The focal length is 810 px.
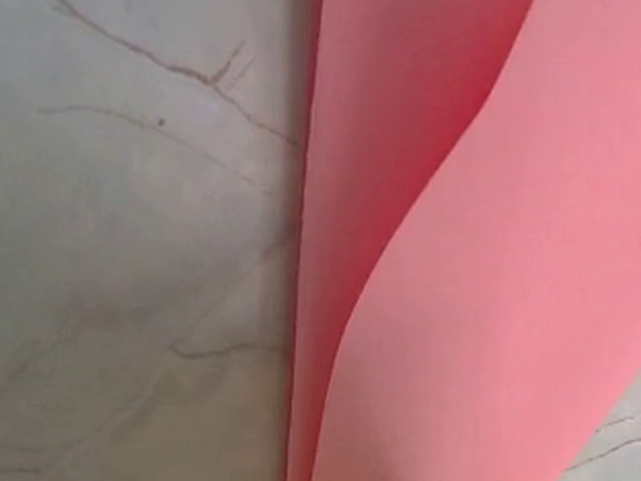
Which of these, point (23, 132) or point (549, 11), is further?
point (549, 11)

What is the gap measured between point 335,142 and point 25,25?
2.6 centimetres

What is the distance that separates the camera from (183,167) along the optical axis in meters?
0.065

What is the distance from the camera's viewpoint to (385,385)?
0.080 m

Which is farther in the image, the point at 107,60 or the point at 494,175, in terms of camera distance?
the point at 494,175

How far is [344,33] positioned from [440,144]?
0.59 inches

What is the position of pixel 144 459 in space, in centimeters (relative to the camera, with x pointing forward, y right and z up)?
(6.8, -1.5, -1.8)

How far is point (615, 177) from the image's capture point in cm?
9.3

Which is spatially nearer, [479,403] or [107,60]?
[107,60]

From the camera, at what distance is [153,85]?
6.2 cm

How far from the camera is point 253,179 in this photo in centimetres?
6.8

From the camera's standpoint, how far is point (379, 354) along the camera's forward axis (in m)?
0.079

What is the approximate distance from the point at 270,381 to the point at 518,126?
0.036 meters

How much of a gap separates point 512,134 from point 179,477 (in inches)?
1.82

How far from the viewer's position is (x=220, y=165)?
66 millimetres

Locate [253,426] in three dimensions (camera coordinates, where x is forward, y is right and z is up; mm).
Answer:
(74, -6, -17)

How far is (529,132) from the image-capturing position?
0.083 m

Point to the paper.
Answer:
[588, 220]
